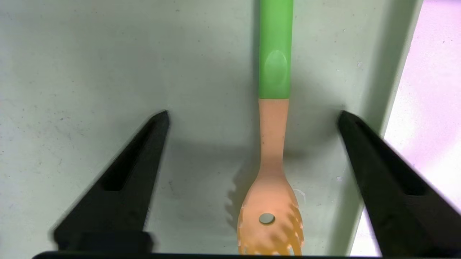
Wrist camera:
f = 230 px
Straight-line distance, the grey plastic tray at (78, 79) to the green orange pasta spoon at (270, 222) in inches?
5.1

